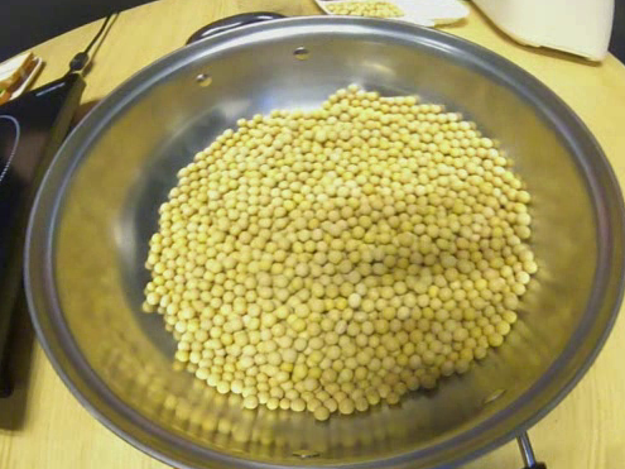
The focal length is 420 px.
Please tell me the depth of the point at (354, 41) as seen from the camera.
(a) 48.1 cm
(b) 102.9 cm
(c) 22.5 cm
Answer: (c)
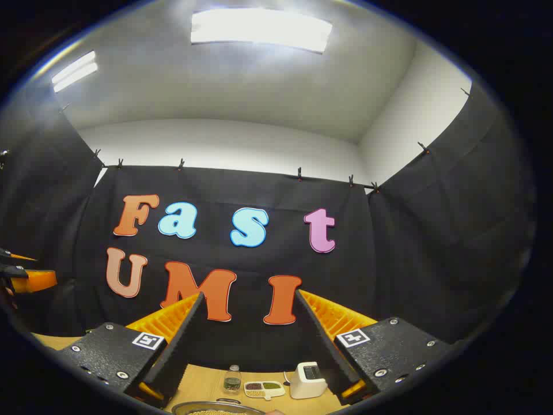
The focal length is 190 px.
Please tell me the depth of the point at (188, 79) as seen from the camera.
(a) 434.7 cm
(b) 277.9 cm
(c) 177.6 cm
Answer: (c)
